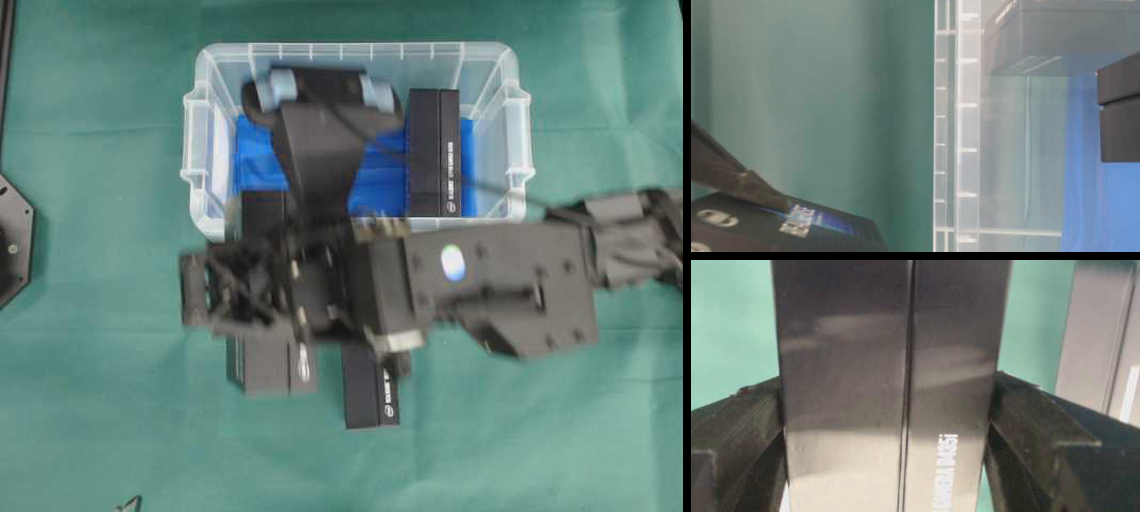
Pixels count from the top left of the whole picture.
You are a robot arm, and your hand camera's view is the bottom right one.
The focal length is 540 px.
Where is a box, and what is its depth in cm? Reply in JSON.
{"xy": [894, 358], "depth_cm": 11.9}
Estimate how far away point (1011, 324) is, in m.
0.429
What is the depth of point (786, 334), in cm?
11.5
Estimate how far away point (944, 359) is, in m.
0.120
